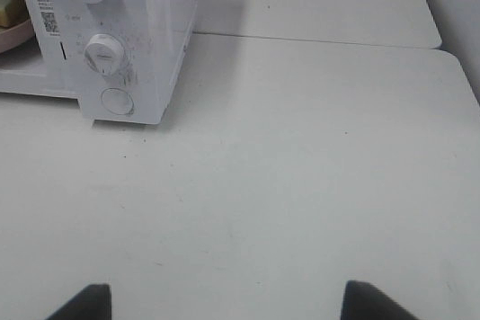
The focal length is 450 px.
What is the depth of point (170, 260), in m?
0.423
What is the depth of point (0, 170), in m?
0.498
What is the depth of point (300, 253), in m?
0.431
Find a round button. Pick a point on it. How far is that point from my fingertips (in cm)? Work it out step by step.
Where the fingertips would meet: pixel (226, 314), depth ~ 12.0 cm
Round button: pixel (117, 101), depth ~ 50.8 cm
Forward = object depth - fingertip depth = 50.8 - 12.0 = 38.8 cm
Right of the fingertips ~ -12.3 cm
Down from the fingertips ~ -14.1 cm
Straight-line distance = sqrt(forward**2 + right**2 + down**2) = sqrt(38.8**2 + (-12.3)**2 + (-14.1)**2) = 43.1 cm
